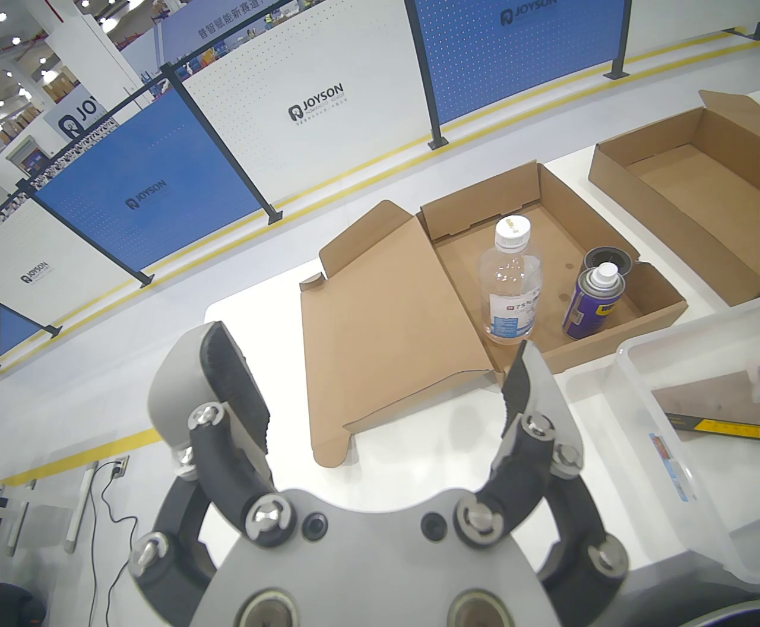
Does the bottle at 510,285 have a width larger than 25 millimeters? Return a boolean. Answer: True
How far does the bottle at 510,285 lie from the point of view of this shot, in mm? Just the number. Answer: 289
I'd like to know the distance between the bin at 647,415 and the bottle at 510,285. I need it in mm. Just the number. Answer: 161
which one is more distant the open cardboard box at 380,309 or the bin at 647,415 Answer: open cardboard box
